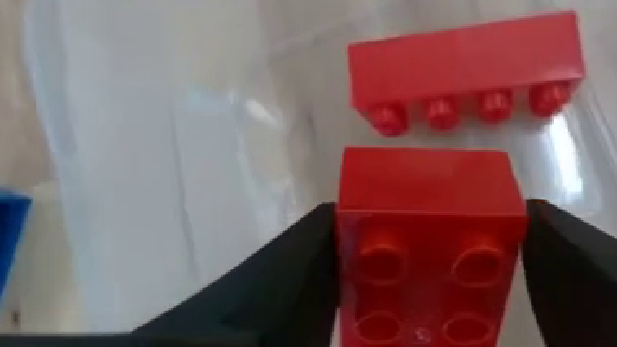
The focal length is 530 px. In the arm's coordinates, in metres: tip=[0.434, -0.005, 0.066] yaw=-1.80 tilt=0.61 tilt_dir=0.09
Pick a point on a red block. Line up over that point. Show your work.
Red block: at (427, 271)
Where the gripper would land: (432, 224)
Gap right in the image ≈ 0.001 m
Gap up in the image ≈ -0.009 m
Image right, in the arm's axes = (cos(yaw), sin(yaw)) = (cos(-1.80), sin(-1.80)) = (-0.227, -0.974)
Image up, in the arm's axes = (-sin(yaw), cos(yaw)) = (0.974, -0.227)
Move = gap right * image right + gap up * image up = 0.001 * (-0.227, -0.974) + (-0.009) * (0.974, -0.227) = (-0.009, 0.001) m
Target = tip + move = (0.434, -0.005) + (-0.009, 0.001) = (0.425, -0.004) m
Distance to move = sqrt((-0.009)^2 + 0.001^2) = 0.009 m
Lined up before the move (within 0.02 m)? 0.009 < 0.02, so yes
